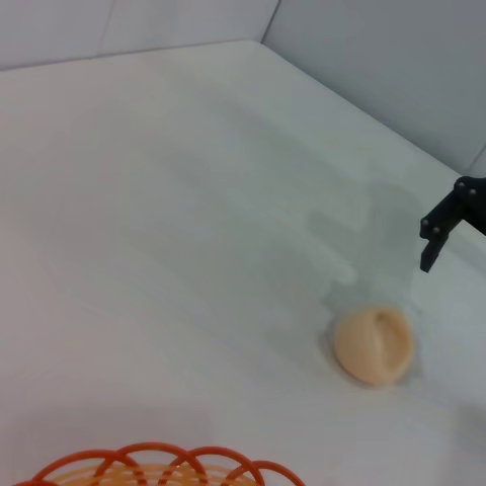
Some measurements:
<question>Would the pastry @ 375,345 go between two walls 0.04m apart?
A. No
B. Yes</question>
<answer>A. No</answer>
